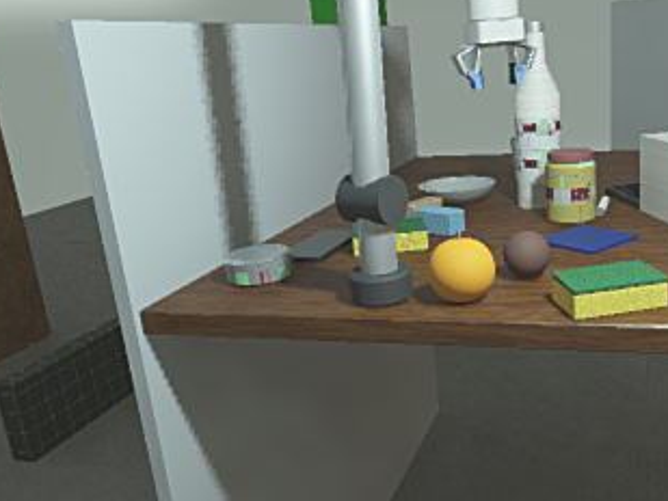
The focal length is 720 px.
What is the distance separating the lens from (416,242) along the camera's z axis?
1.011m

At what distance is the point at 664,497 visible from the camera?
1.540 meters

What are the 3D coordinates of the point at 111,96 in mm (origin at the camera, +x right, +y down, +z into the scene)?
(-241, -171, 860)

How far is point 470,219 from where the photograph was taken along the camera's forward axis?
116.2 centimetres

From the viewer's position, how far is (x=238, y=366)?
1.100m

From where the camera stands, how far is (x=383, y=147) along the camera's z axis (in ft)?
2.568

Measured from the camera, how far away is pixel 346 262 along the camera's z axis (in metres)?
1.000

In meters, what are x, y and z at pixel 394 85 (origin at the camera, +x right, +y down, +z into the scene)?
(0.148, -0.393, 1.727)

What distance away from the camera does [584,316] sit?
0.698 m

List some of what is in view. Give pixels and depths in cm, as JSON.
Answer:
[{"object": "can", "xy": [260, 264], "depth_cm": 92.7}, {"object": "jar", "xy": [569, 186], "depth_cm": 103.5}]

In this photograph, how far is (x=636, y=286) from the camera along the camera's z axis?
2.272 feet
